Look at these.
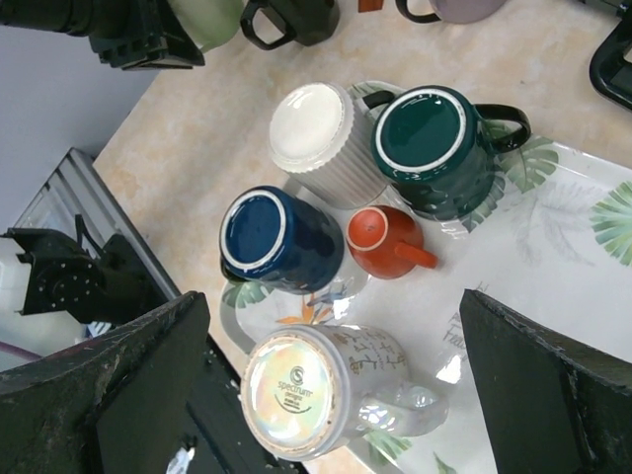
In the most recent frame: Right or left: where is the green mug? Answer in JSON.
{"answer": "right"}
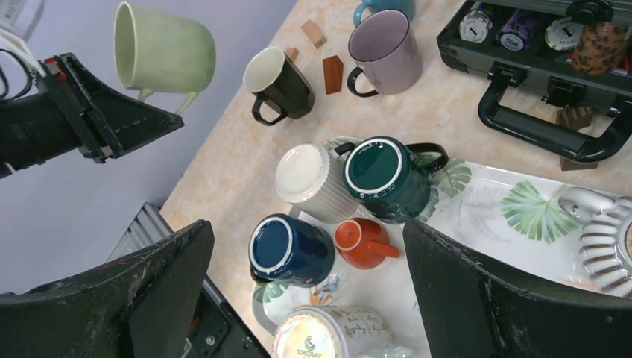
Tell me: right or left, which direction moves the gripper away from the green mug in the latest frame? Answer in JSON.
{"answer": "right"}
